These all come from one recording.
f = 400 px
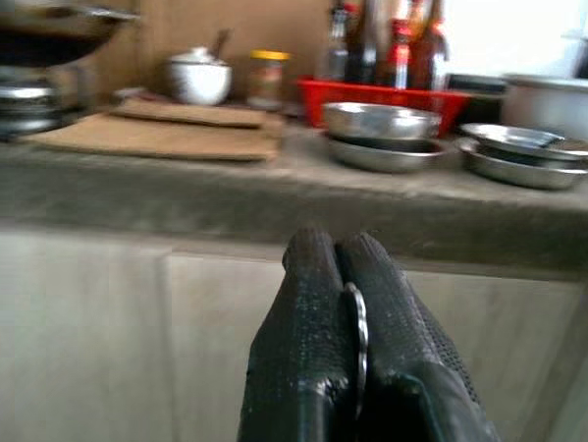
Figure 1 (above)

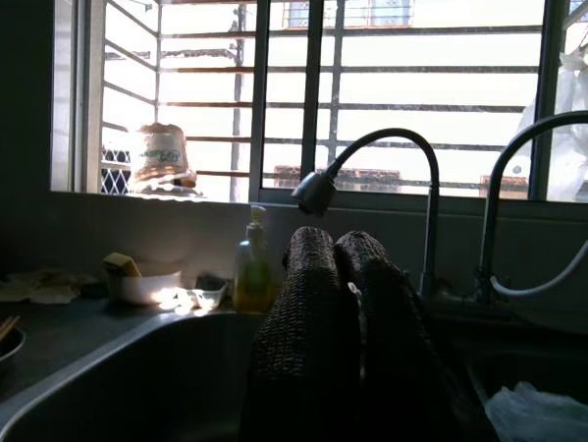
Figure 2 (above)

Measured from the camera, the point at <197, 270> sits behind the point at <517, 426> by 43.1 centimeters.
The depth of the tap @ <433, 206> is 57.6 centimeters.
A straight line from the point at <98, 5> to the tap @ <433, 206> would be 91.7 centimeters long.
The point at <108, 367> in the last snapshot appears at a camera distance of 50.3 centimeters.
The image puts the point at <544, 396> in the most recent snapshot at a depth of 37.3 centimeters.
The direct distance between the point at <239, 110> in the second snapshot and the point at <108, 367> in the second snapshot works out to 62.9 centimeters.
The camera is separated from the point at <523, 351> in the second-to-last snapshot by 44.8 centimeters.
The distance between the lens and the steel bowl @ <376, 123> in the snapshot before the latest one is 43.6 centimeters.
